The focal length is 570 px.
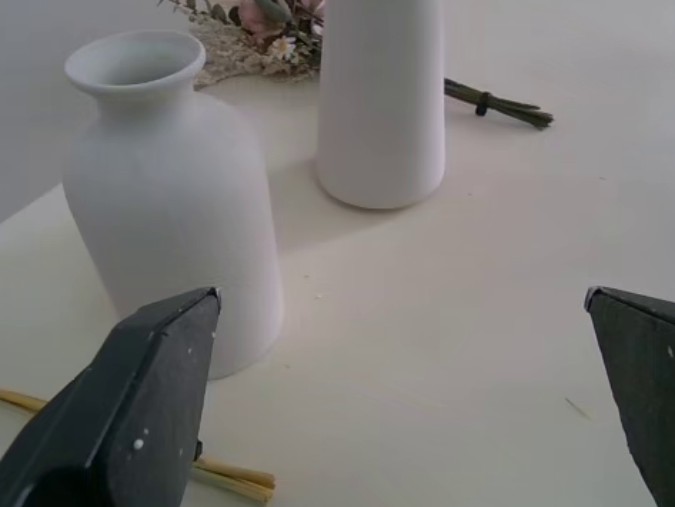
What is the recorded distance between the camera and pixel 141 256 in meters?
0.21

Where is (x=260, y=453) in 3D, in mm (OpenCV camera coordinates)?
(-32, 84, 235)

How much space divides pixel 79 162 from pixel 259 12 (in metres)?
0.30

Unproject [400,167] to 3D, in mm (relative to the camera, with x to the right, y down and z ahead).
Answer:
(37, -51, 334)

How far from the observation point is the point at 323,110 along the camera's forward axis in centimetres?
32.2

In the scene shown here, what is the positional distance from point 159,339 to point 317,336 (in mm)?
208

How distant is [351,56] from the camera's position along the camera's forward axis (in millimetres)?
293

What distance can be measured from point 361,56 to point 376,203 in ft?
0.29

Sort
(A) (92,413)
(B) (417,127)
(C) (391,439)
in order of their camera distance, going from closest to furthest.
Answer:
(A) (92,413) → (C) (391,439) → (B) (417,127)

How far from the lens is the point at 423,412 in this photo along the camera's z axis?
246mm

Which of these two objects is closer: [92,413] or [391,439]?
[92,413]

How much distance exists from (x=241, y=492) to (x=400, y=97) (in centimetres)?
21.4

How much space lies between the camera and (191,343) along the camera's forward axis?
3.44 inches

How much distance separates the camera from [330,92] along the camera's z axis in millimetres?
312

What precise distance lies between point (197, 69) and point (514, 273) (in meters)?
0.20

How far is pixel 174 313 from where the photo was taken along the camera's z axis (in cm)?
8.3

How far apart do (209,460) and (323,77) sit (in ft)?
0.68

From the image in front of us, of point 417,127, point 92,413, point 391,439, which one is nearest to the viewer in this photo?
point 92,413

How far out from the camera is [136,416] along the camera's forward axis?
66 mm

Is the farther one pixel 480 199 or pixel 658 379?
pixel 480 199

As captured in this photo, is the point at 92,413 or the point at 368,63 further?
the point at 368,63

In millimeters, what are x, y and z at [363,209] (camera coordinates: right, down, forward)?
(16, -27, 349)

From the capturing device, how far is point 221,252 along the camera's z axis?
231 millimetres
